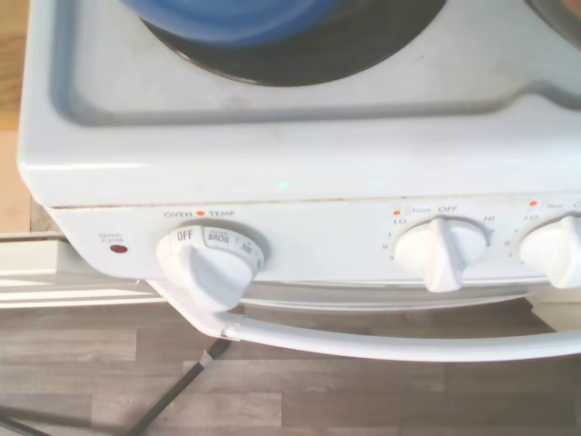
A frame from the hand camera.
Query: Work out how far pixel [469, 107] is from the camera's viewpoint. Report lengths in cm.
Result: around 27.1 centimeters
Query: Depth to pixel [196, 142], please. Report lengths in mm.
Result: around 262 millimeters
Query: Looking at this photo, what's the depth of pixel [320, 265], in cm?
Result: around 33.5 centimeters
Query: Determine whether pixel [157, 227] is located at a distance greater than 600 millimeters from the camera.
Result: nope
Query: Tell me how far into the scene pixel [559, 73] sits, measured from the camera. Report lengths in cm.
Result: around 27.1 centimeters
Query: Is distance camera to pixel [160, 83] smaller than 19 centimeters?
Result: nope
